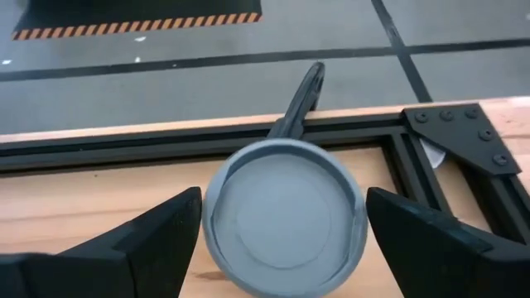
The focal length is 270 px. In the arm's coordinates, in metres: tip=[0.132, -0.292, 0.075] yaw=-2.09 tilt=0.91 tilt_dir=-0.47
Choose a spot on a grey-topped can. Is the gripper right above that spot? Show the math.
Grey-topped can: pixel (284, 217)
Spot straight below the gripper: (289, 200)
Error right in the image ≈ -0.003 m
Error up in the image ≈ -0.006 m
Image right, in the arm's axes = (cos(yaw), sin(yaw)) = (cos(-2.09), sin(-2.09)) = (-0.496, -0.868)
Image up, in the arm's axes = (-sin(yaw), cos(yaw)) = (0.868, -0.496)
Move = error right * image right + error up * image up = -0.003 * (-0.496, -0.868) + (-0.006) * (0.868, -0.496) = (-0.004, 0.006) m
Target = tip + move = (0.132, -0.292) + (-0.004, 0.006) = (0.128, -0.286) m
Distance to move = sqrt((-0.004)^2 + 0.006^2) = 0.007 m
Lined up (within 0.02 m)? 0.007 < 0.02, so yes
